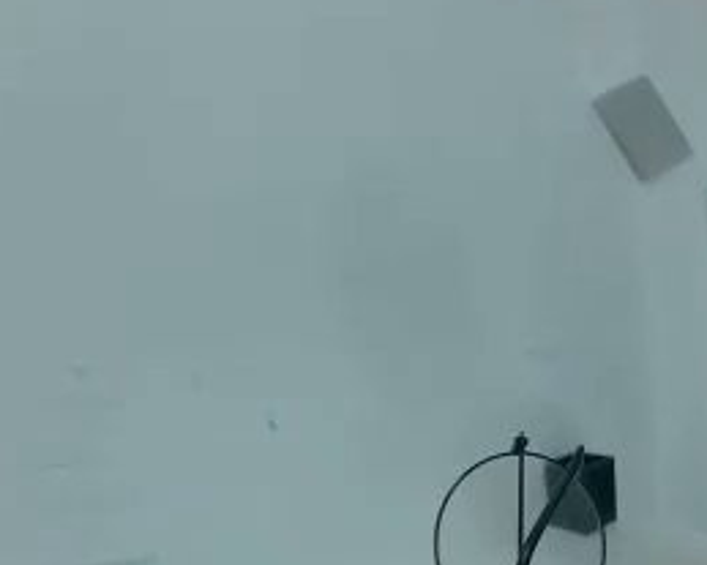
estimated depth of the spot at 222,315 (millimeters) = 512
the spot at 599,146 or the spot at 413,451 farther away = spot at 599,146
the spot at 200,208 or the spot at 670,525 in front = spot at 200,208
